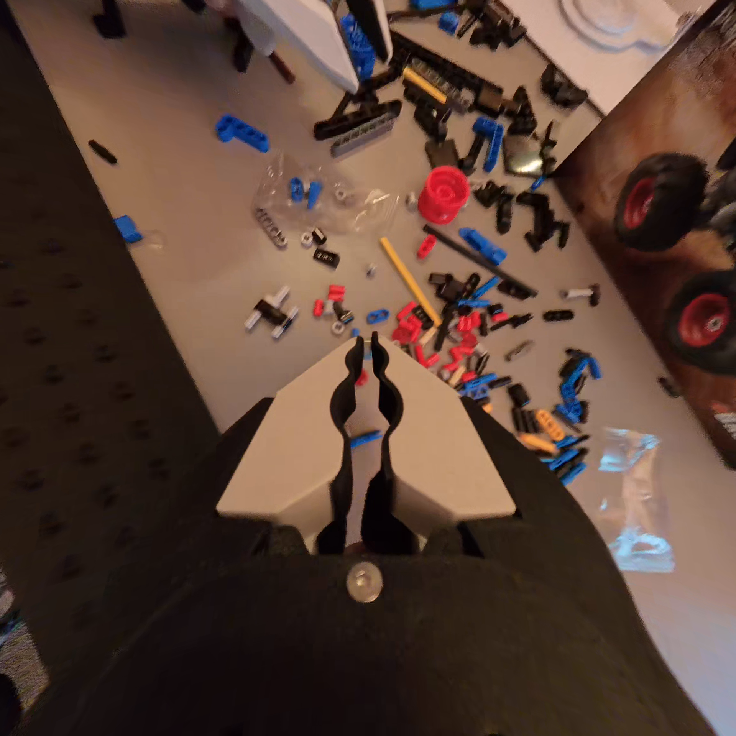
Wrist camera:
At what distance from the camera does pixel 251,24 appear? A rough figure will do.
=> 0.16 m
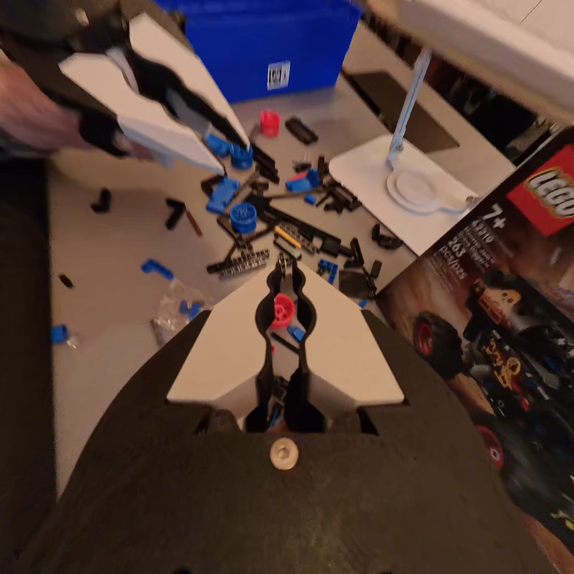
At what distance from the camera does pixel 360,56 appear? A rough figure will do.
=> 0.53 m
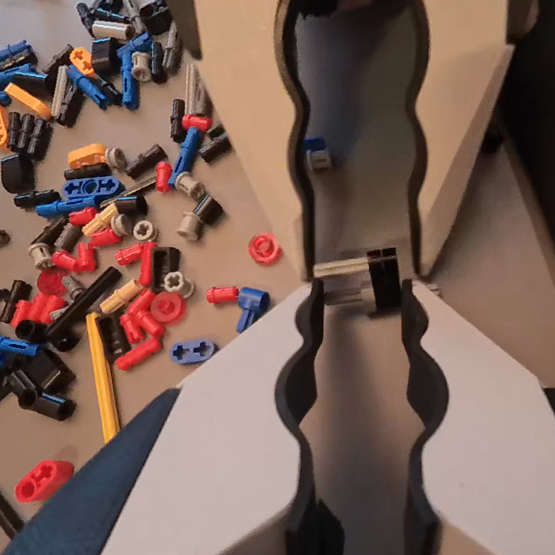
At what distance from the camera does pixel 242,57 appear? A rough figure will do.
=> 0.13 m
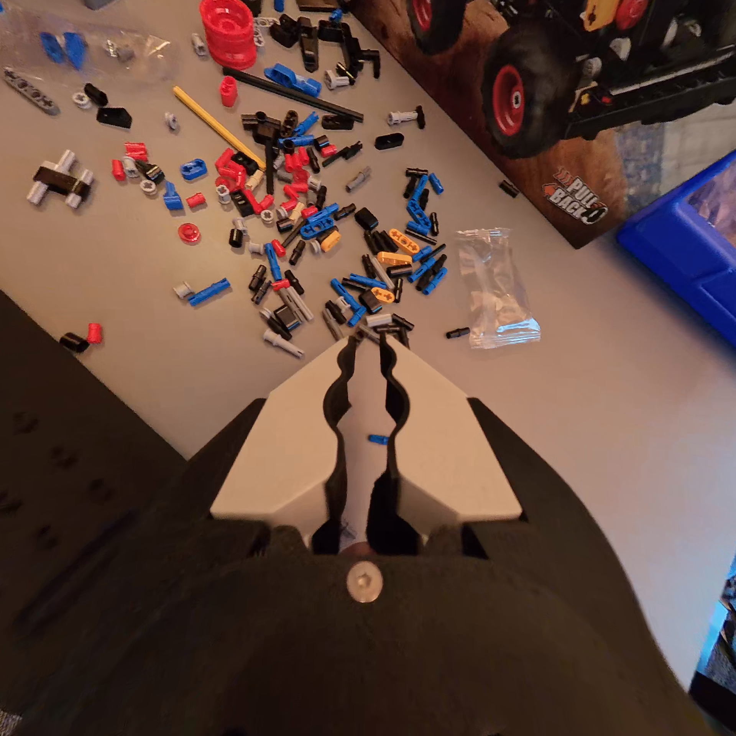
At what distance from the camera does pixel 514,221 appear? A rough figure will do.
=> 0.24 m
